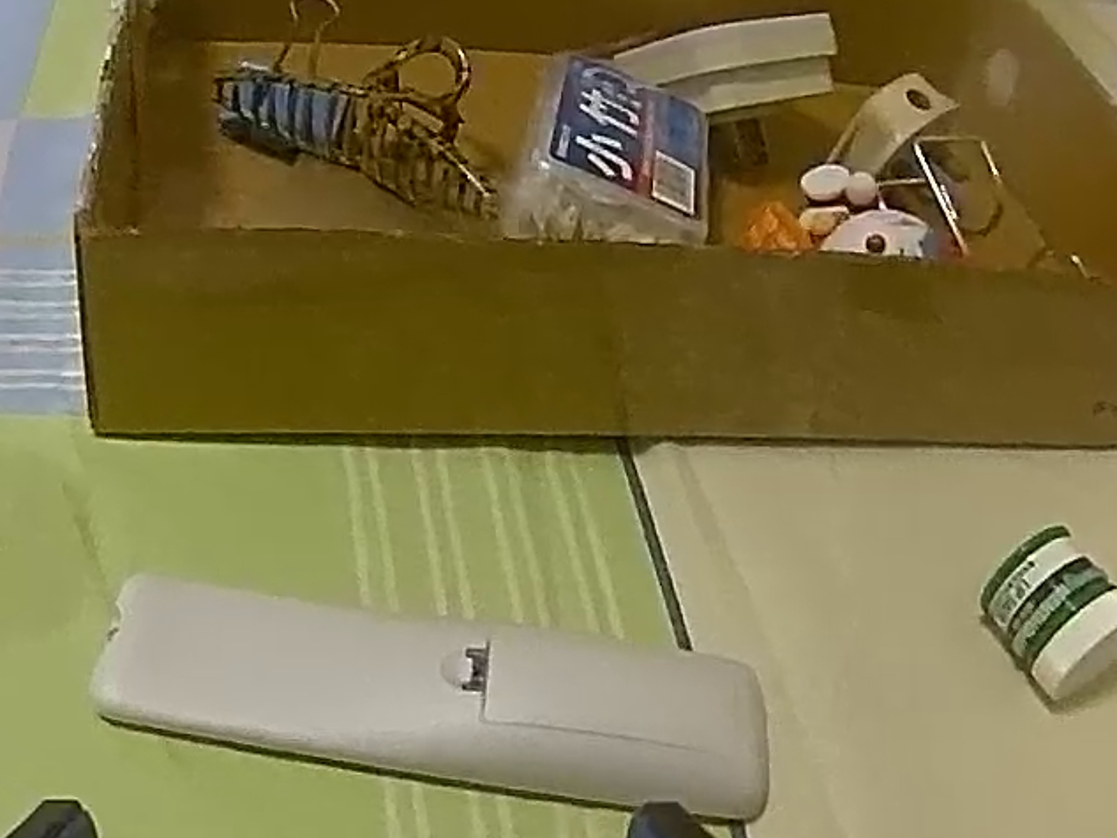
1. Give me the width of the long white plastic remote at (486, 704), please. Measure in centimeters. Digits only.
3.5
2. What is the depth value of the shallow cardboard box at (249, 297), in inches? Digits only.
11.9
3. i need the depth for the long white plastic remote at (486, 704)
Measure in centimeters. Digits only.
27.4
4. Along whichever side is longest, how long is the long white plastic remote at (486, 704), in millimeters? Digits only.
145
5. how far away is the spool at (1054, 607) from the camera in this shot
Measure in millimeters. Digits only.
289
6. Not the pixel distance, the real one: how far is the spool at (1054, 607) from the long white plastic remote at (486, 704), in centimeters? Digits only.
14.4
